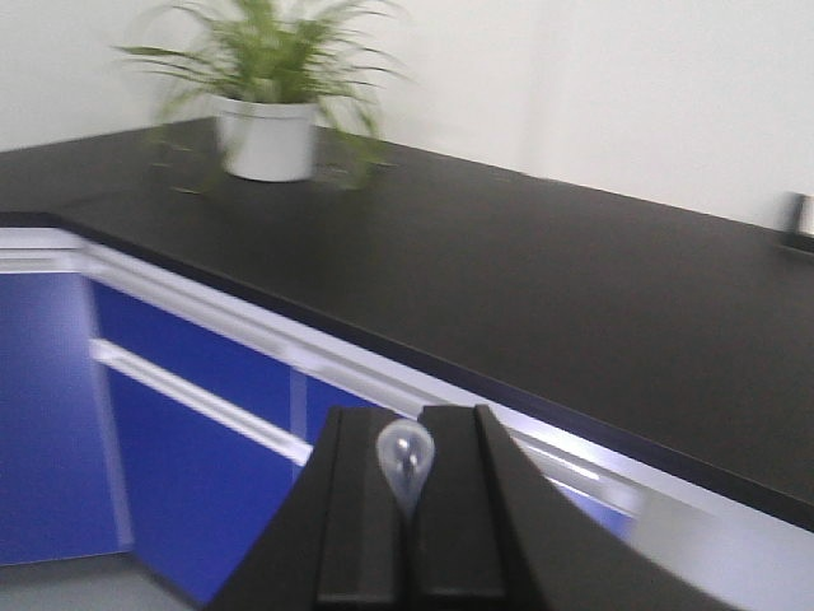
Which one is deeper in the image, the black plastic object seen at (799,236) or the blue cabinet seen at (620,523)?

black plastic object

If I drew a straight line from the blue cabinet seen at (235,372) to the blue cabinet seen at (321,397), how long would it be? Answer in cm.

13.6

